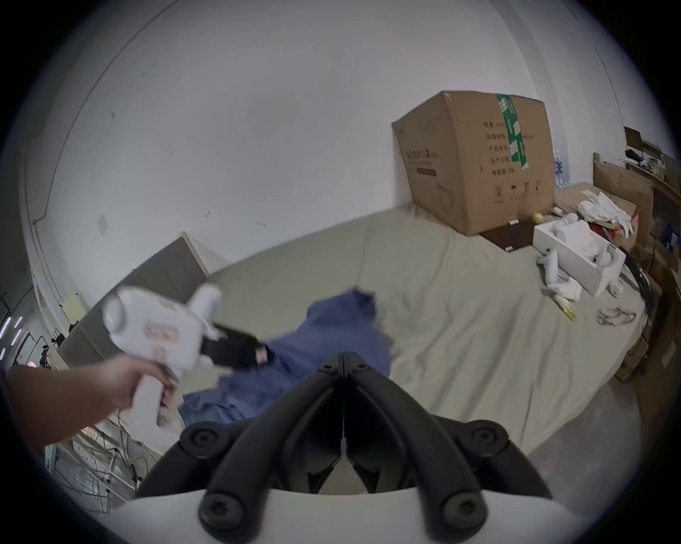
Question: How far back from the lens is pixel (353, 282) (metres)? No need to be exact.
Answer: approximately 0.59 m

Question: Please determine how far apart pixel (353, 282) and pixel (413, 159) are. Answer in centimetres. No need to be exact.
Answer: approximately 73 cm

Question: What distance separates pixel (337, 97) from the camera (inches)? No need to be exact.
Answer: approximately 32 in

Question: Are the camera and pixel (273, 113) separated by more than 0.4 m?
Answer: yes

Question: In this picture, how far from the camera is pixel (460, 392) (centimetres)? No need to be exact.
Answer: approximately 24 cm

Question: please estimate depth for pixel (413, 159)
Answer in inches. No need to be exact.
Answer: approximately 34 in

